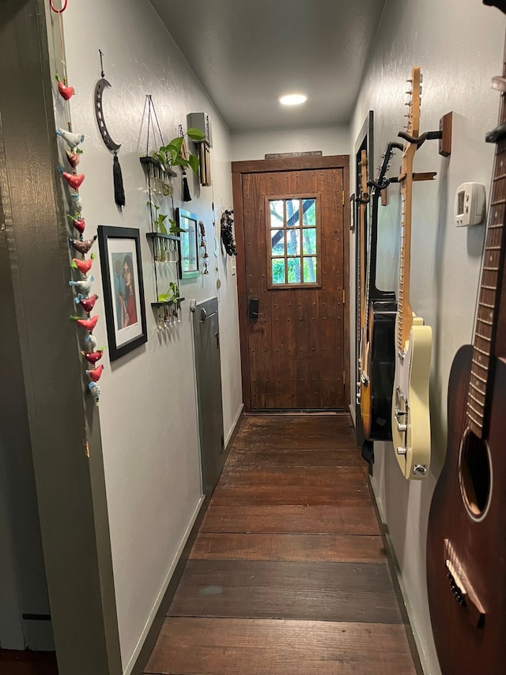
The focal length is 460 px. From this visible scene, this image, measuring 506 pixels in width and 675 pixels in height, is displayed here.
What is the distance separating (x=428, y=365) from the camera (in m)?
1.22

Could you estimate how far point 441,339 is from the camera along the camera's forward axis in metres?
1.27

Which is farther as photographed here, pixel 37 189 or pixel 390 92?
pixel 390 92

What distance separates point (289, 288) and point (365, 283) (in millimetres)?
1669

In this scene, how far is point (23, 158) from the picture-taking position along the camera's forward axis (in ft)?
3.77

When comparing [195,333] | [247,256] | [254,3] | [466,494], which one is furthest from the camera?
[247,256]

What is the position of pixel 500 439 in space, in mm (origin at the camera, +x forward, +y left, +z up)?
(709, -378, -156)

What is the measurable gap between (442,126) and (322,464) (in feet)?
7.79

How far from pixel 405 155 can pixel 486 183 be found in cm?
40

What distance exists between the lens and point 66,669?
1354 millimetres

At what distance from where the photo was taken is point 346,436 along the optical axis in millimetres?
3549

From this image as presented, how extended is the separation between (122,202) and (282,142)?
2719 millimetres

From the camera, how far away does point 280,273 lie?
13.1 feet

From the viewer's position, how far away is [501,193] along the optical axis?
2.38 feet

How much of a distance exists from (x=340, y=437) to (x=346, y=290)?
48.7 inches

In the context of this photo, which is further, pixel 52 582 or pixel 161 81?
pixel 161 81

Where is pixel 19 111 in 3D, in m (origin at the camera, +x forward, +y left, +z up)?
(1.13, 0.57, 0.55)

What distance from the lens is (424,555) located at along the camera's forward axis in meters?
1.44

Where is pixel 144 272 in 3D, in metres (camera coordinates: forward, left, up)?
(1.71, 0.40, 0.24)

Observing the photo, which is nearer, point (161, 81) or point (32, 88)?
point (32, 88)

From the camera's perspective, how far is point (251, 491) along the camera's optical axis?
2.80 metres

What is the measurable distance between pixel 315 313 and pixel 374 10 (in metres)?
2.34

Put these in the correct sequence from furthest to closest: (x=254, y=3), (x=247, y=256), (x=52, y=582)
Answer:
1. (x=247, y=256)
2. (x=254, y=3)
3. (x=52, y=582)
